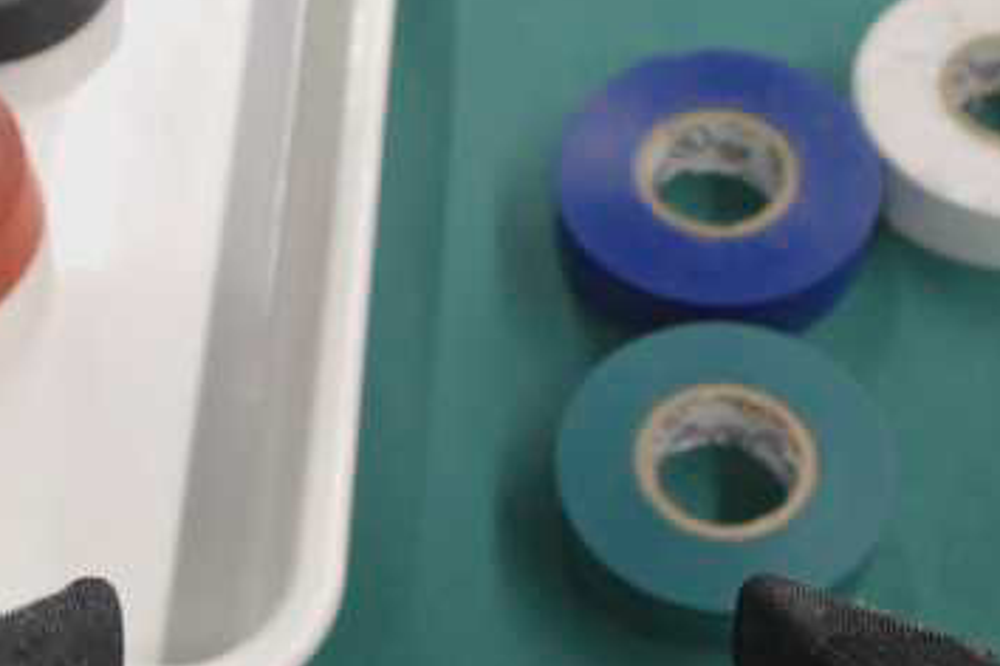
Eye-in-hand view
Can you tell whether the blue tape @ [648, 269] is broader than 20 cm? No.
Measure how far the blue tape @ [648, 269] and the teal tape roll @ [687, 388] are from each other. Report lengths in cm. 3.1
